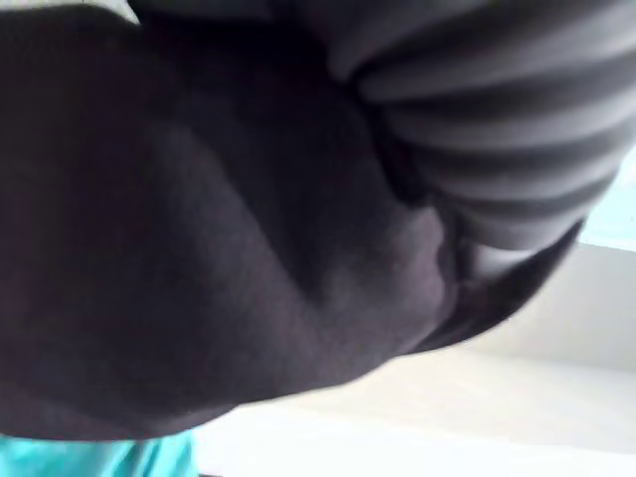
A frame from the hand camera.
**Question:** If I drew a straight line from the point at [139, 67] to the point at [339, 169], how long would it be (inches)? Leave out the unit.
**Answer:** 2.4

**Question:** Camera distance of the point at [30, 176] (inches)? Leave out the unit.
**Answer:** 3.3

**Question:** What's the depth to the point at [339, 169] (inches)? Leave out the unit.
**Answer:** 3.3

**Question:** The point at [202, 187] is how far from the camera (inches)? Leave out the unit.
**Answer:** 3.2

